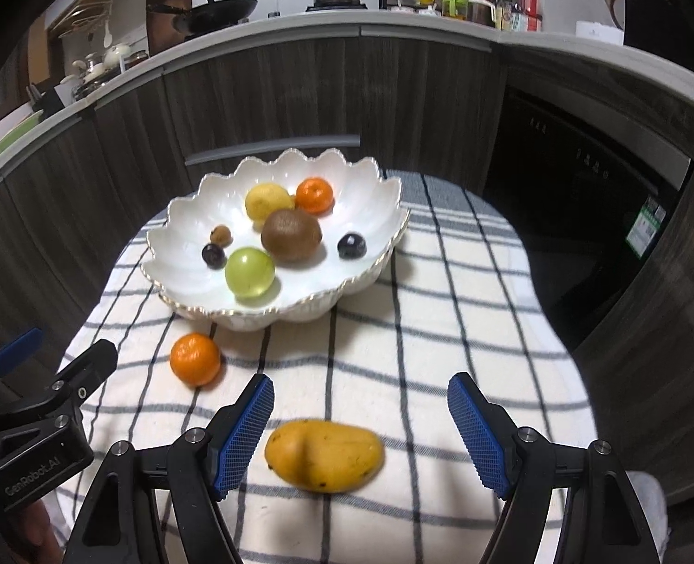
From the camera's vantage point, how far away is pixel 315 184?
345 millimetres

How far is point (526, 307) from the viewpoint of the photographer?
10.26 inches

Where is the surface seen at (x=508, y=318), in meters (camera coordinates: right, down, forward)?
(0.161, 0.035, 0.252)

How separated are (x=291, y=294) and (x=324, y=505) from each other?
19.0 centimetres

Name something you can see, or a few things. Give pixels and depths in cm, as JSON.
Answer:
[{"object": "white scalloped bowl", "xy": [375, 197], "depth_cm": 32.7}, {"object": "yellow mango", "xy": [325, 455], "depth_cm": 14.7}, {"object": "loose tangerine", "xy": [196, 358], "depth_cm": 20.1}]

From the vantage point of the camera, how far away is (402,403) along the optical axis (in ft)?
0.667

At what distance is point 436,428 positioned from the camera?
0.610 feet

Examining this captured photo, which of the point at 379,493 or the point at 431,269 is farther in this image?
the point at 431,269

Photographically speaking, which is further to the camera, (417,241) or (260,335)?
(417,241)

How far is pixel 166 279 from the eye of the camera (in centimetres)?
24.5

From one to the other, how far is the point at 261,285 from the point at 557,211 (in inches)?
22.46

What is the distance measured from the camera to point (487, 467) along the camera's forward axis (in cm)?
6.5

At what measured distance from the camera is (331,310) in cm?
27.2

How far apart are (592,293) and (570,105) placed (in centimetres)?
36.3

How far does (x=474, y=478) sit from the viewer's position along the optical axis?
0.154 meters

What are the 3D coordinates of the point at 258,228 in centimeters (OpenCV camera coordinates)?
(-11.5, -7.0, 35.6)

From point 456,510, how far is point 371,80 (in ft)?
2.845

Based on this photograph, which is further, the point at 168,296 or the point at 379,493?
the point at 168,296
